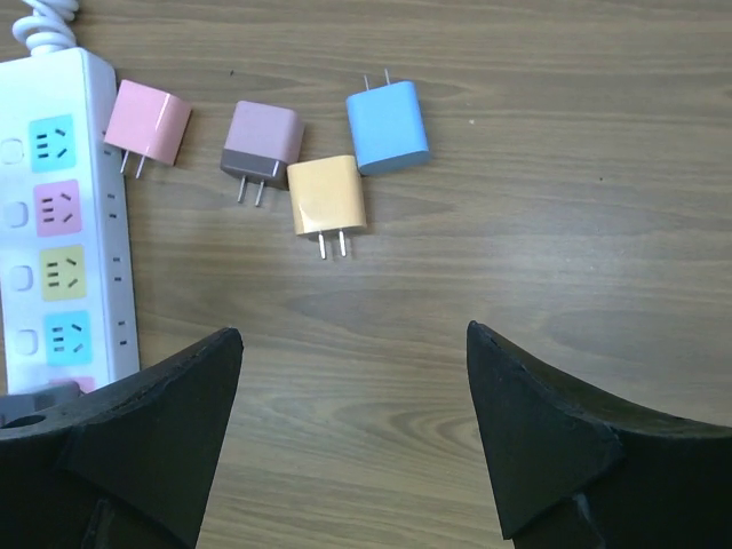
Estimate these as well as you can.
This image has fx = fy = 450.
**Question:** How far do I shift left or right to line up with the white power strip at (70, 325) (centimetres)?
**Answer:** 18.3 cm left

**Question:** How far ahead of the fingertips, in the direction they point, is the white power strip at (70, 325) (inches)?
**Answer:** 3.1 in

